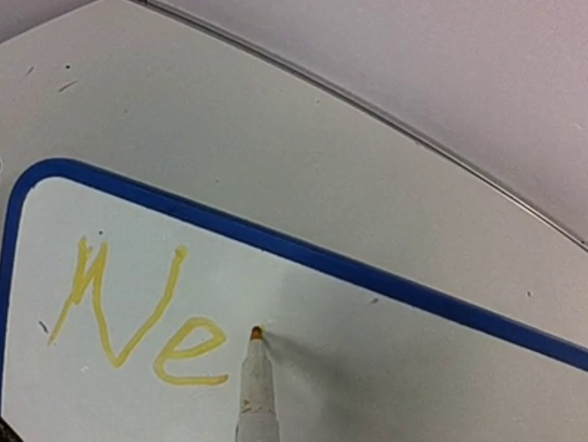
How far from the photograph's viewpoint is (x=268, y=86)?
20.90 inches

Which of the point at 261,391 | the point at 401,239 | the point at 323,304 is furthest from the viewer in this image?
the point at 401,239

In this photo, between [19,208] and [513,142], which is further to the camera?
[513,142]

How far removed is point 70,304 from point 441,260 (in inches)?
12.68

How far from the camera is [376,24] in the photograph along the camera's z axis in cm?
50.7

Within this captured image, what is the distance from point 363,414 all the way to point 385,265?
10.22 inches

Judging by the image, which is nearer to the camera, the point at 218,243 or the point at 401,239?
the point at 218,243

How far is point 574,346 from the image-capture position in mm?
128

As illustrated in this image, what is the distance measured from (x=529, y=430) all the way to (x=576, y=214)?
41.3 centimetres

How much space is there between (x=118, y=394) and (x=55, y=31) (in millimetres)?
559

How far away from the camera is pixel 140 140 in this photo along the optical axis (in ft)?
1.463

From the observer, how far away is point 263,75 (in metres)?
0.542

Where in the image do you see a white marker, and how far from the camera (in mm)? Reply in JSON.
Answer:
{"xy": [255, 414], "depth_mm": 102}

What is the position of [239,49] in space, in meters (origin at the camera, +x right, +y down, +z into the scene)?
(-0.062, -0.202, 0.573)

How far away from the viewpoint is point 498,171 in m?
0.512

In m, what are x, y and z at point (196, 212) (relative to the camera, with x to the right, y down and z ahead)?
(-0.027, -0.002, 0.138)

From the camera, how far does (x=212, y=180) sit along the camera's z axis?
0.426m

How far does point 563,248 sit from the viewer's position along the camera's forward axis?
442 millimetres
